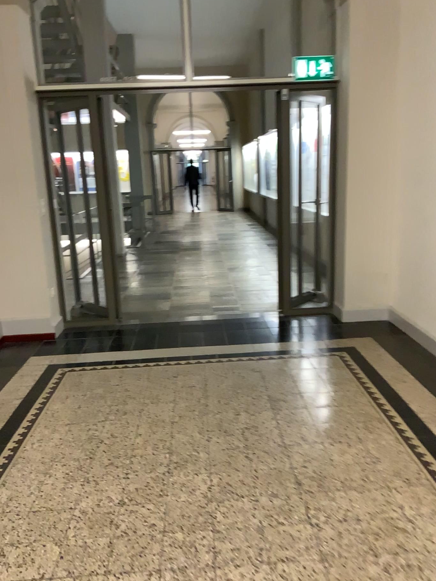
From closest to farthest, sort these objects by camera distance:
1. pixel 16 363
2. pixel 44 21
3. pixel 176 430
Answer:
pixel 176 430, pixel 16 363, pixel 44 21

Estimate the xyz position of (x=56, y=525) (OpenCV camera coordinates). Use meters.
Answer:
(-0.67, 0.99, 2.15)

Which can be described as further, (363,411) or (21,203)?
(21,203)

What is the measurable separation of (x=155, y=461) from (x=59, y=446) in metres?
0.57

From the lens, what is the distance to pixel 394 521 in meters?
2.10

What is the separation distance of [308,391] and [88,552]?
176 cm

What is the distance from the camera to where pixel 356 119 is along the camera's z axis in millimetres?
4361

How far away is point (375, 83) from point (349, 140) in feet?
1.67

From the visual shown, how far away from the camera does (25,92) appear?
431 cm

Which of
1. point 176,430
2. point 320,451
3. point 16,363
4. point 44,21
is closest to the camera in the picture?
point 320,451

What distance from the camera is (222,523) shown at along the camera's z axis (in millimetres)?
2124

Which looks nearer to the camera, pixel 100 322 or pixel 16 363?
pixel 16 363

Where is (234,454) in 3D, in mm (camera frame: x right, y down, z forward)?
(83, 840, 2626)

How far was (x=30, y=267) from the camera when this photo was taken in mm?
4542

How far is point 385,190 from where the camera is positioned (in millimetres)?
4505

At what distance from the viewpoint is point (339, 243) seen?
4.71 m

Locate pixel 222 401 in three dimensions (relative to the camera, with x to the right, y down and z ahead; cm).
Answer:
(3, 70, 323)

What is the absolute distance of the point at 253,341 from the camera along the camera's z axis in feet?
14.2

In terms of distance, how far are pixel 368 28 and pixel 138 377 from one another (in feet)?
11.1

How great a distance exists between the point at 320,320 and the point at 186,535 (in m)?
3.01

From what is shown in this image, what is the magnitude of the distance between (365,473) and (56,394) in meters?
2.06

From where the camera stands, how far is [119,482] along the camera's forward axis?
2425 mm

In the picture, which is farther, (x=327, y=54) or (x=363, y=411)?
(x=327, y=54)
